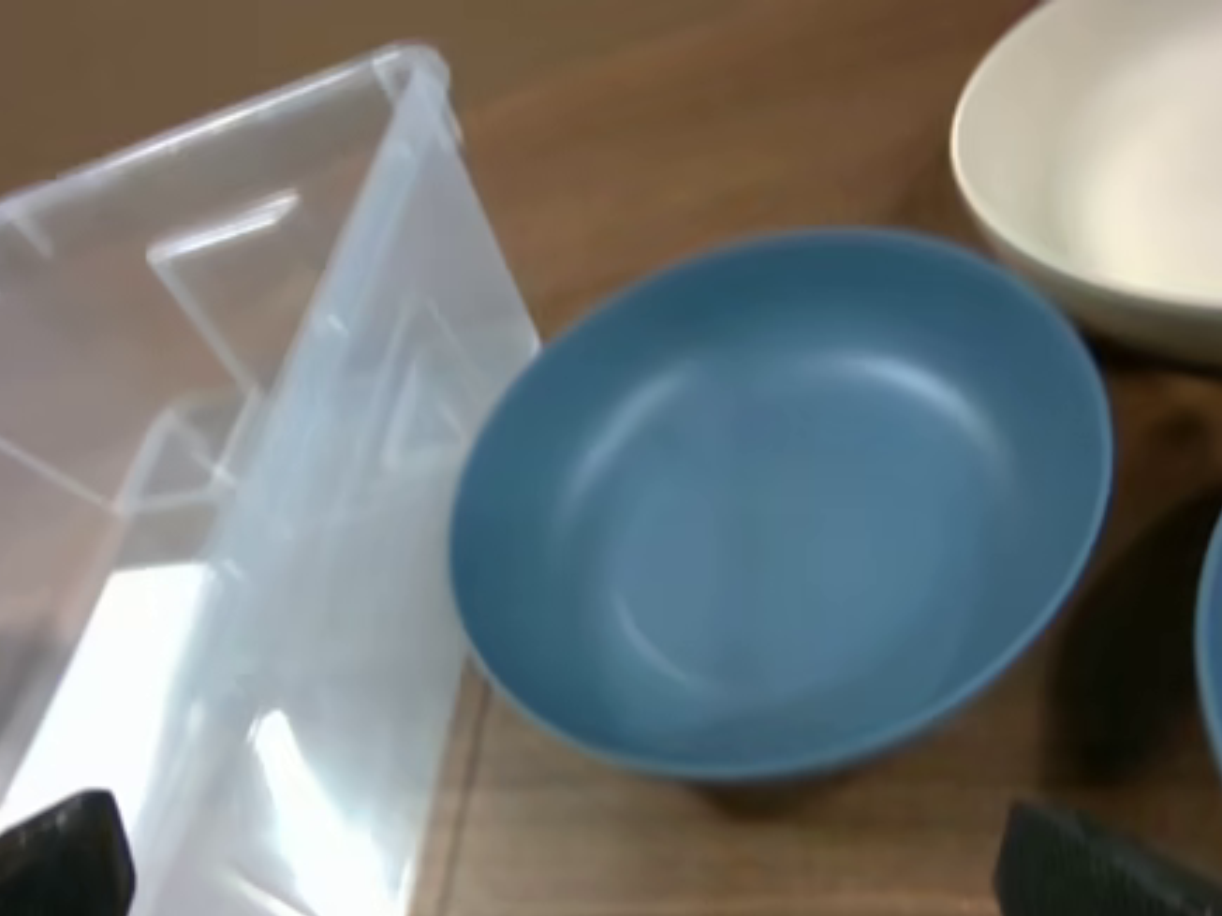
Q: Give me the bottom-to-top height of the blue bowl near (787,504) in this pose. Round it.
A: 4 cm
